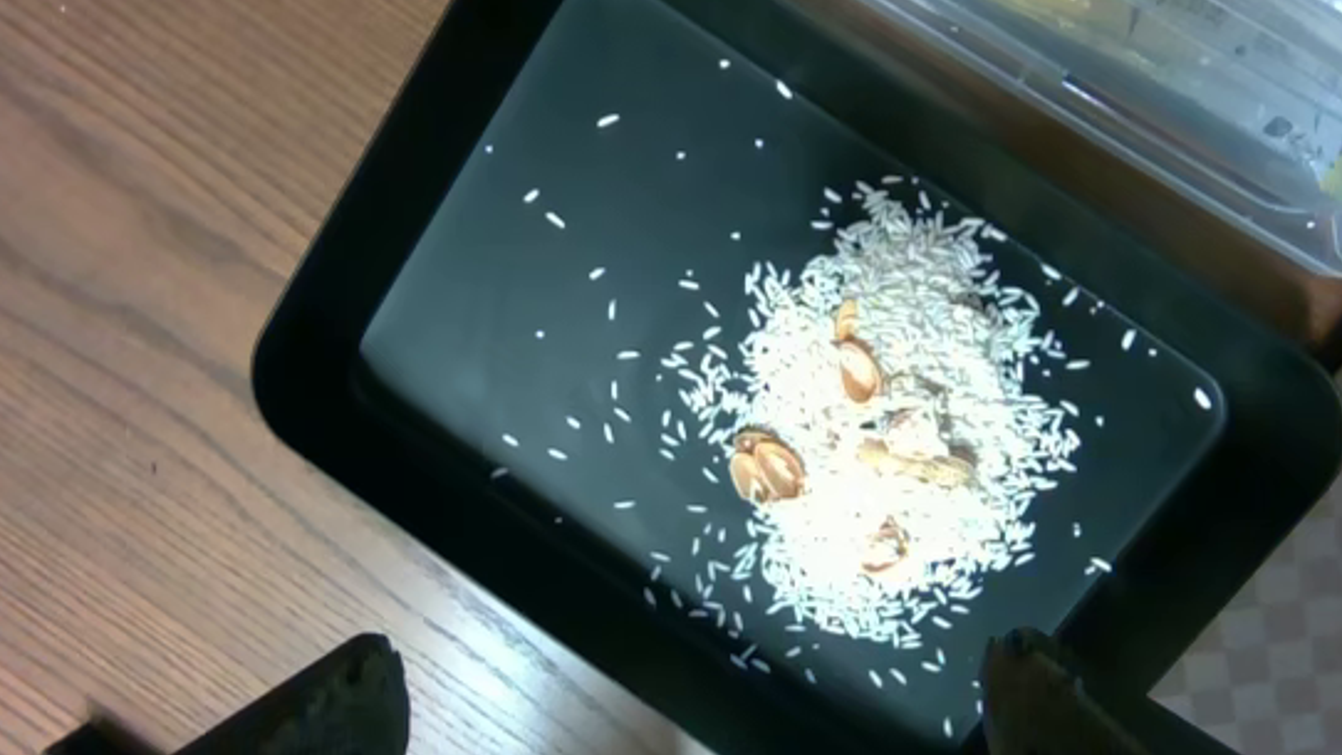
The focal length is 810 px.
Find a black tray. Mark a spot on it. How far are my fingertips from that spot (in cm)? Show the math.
Where the fingertips would meet: at (678, 675), depth ≈ 9.5 cm
Black tray: at (397, 412), depth ≈ 28.4 cm
Forward = object depth - fingertip depth = 28.4 - 9.5 = 18.9 cm
Right of the fingertips ≈ -10.1 cm
Down from the fingertips ≈ -2.6 cm
Total distance = √(forward² + right² + down²) = √(18.9² + (-10.1)² + (-2.6)²) = 21.6 cm
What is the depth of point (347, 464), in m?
0.256
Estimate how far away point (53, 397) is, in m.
0.304
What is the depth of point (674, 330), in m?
0.267
